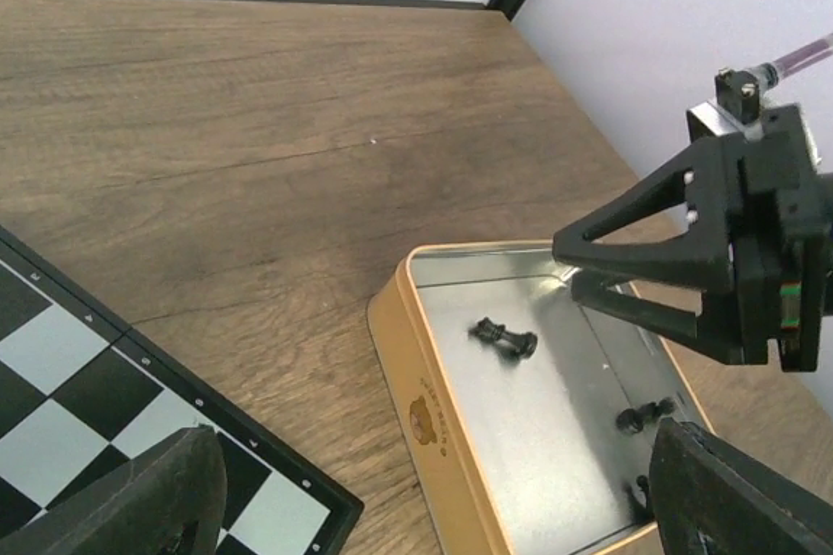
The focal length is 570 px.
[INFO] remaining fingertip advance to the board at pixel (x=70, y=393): 12 centimeters.
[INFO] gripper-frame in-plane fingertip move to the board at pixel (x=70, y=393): Left: 16 centimeters / down: 9 centimeters.
